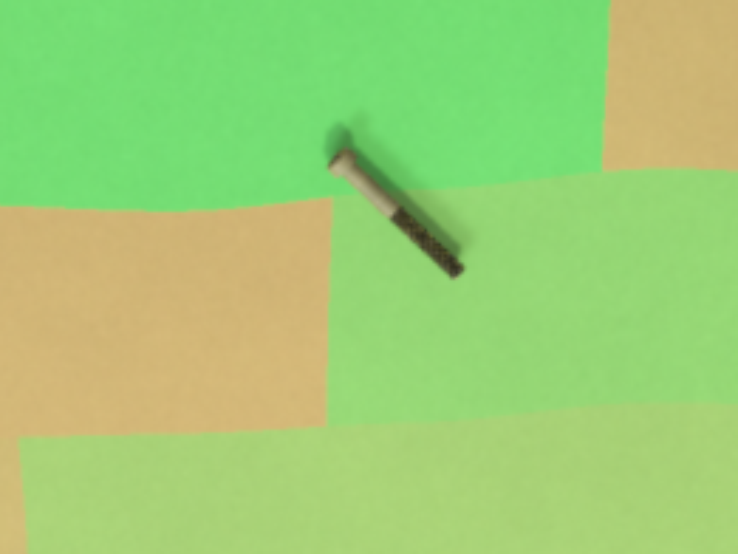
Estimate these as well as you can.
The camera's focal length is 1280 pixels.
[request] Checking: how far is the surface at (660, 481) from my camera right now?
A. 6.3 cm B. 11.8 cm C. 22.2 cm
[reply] C. 22.2 cm
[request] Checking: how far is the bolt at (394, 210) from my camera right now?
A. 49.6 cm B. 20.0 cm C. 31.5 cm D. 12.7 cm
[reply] B. 20.0 cm
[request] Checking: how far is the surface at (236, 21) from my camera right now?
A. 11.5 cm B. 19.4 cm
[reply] B. 19.4 cm
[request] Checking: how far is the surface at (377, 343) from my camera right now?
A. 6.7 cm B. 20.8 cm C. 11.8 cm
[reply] B. 20.8 cm
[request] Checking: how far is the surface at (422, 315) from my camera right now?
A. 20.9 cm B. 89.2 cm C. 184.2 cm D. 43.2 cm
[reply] A. 20.9 cm
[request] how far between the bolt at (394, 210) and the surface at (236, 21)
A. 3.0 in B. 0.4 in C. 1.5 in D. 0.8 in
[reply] C. 1.5 in
